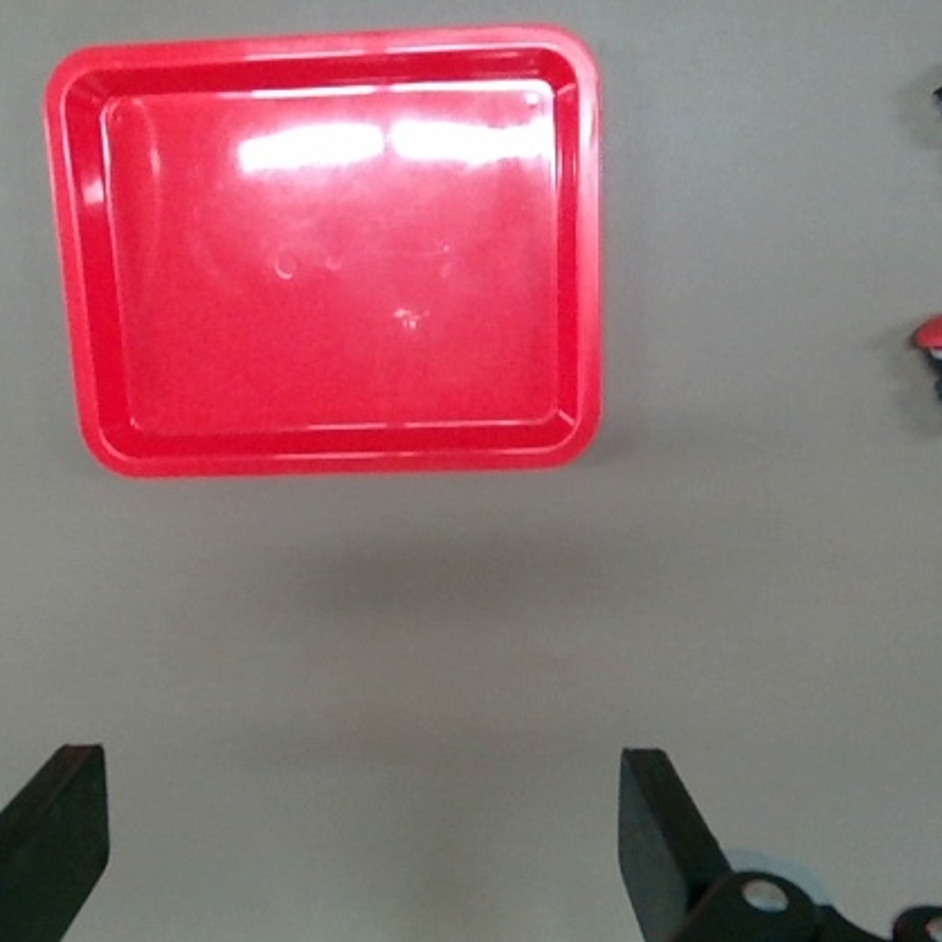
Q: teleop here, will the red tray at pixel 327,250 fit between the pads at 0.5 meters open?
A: yes
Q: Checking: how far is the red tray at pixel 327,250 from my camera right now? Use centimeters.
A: 56.3 centimeters
